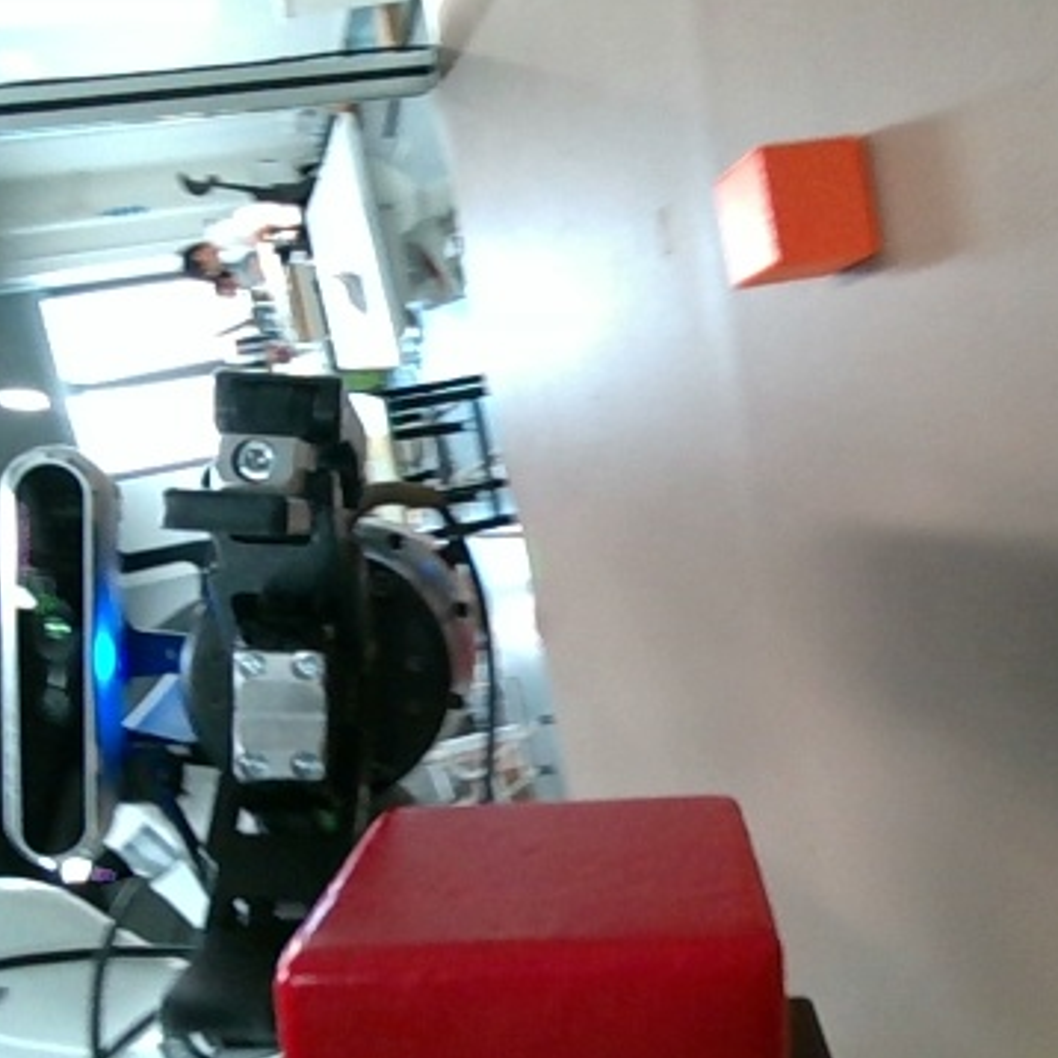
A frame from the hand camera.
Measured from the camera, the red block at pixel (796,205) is 47 cm away.
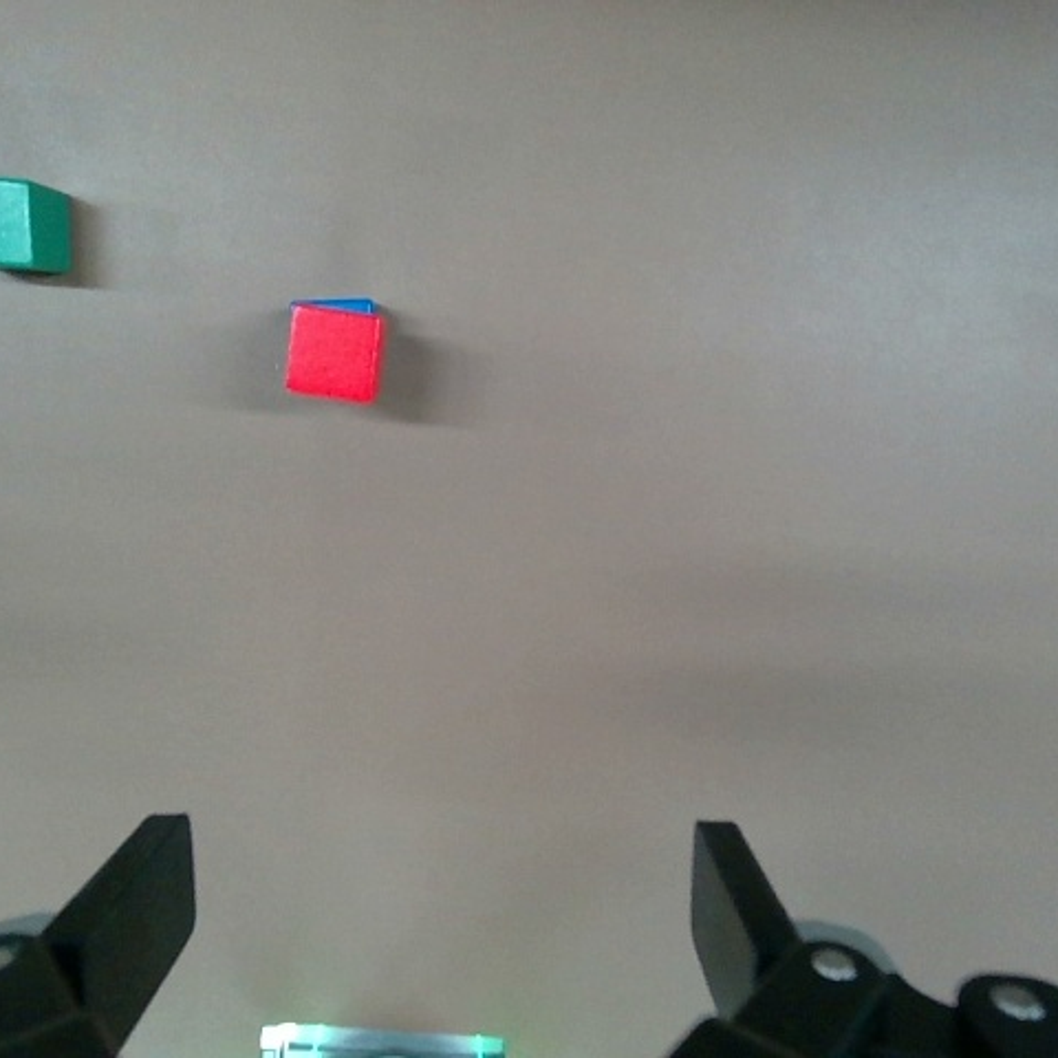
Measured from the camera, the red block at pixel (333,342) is 48 cm away.
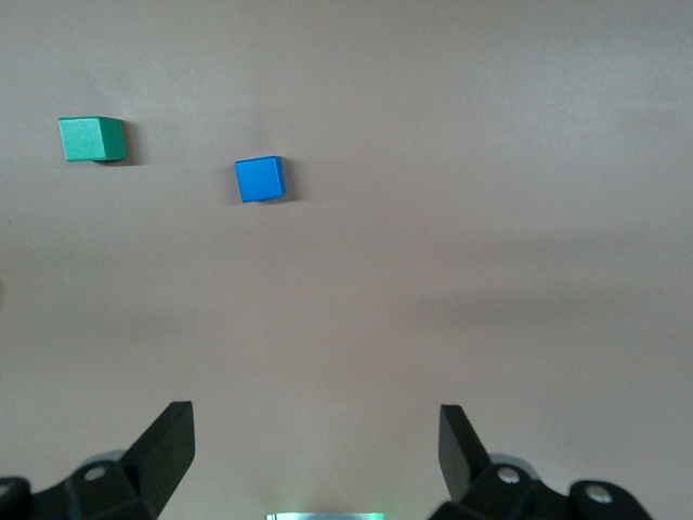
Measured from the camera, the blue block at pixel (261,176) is 50 cm away.
